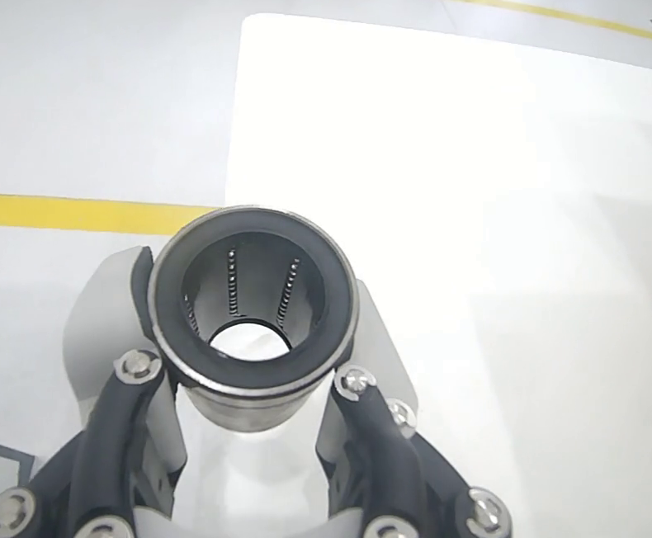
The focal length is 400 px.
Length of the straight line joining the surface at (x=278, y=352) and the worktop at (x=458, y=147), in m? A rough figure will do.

Best guess: 0.24 m.

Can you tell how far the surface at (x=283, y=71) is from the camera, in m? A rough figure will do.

The surface at (x=283, y=71) sits about 0.36 m away.

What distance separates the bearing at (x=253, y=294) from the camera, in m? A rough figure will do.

0.14 m, roughly.

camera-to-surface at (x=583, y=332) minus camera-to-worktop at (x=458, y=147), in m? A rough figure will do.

Roughly -0.08 m.

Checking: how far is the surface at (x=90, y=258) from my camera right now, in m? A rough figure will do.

Its depth is about 0.85 m.

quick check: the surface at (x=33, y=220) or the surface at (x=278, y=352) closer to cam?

The surface at (x=278, y=352) is nearer.

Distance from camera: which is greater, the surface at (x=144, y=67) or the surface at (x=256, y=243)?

The more distant is the surface at (x=144, y=67).

